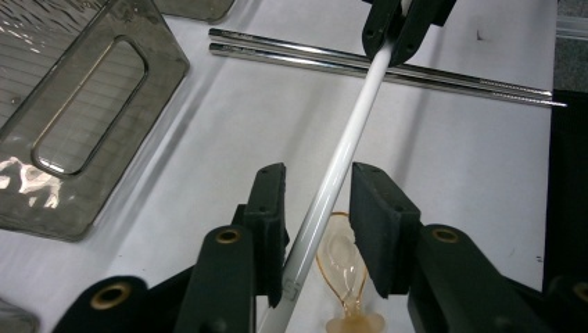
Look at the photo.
Q1. Where along the depth axis is the spot at pixel (172,136), counting from the camera (centimeters)? A rough figure will do. Answer in JSON.
A1. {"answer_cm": 21}

Q2. Give the 3D distance separating the spot at pixel (108,29) and the spot at pixel (165,204). (Unit: centimeters) A rough figure will do. Answer in JSON.
A2. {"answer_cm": 10}

Q3. The spot at pixel (527,217) from the spot at pixel (172,136), distance (centimeters)? A rough figure will do. Answer in JSON.
A3. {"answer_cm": 22}

Q4. Say the depth of the spot at pixel (574,246). (Unit: centimeters) A rough figure will do. Answer in JSON.
A4. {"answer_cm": 15}

Q5. The spot at pixel (527,217) or the spot at pixel (165,204): which one is nearer the camera? Answer in JSON.
A5. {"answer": "spot at pixel (527,217)"}

Q6. Given the spot at pixel (76,129) and the spot at pixel (402,249), return the one closer to the camera. Answer in JSON.
A6. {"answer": "spot at pixel (402,249)"}

Q7. Along the viewing direction, how far away is the spot at pixel (108,29) (centimeters)? A rough figure will do. Answer in JSON.
A7. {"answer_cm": 16}

